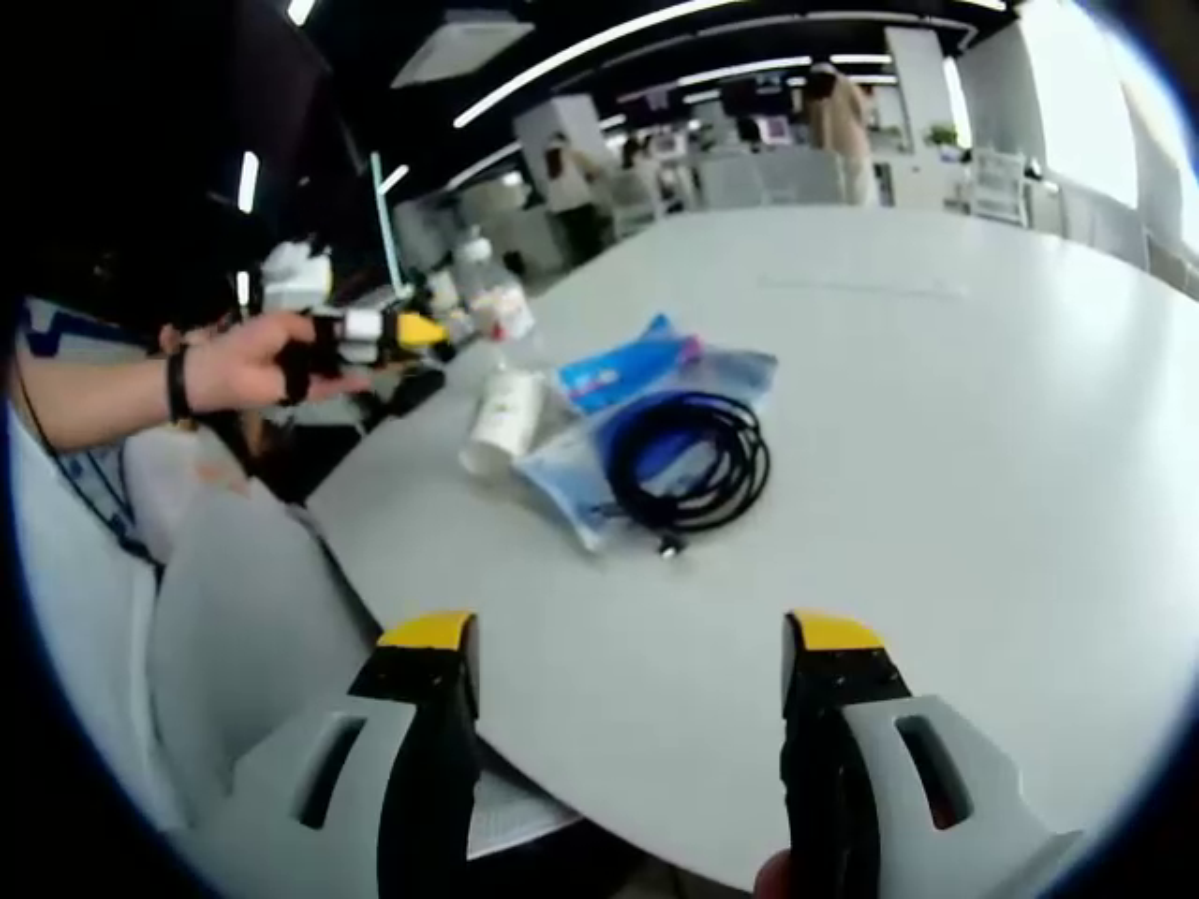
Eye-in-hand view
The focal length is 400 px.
- In this picture, how far from the camera is the bottle? No need to be exact. Use a full sentence.
- The camera's distance to the bottle comes out to 38 centimetres.
- The white paper cup: how long? No need to be exact. Use a full sentence.
- Tip to tip, the white paper cup measures about 10 centimetres.
- The white paper cup — how wide is it in reality? No need to be exact. Use a full sentence.
- The true width of the white paper cup is 5 centimetres.
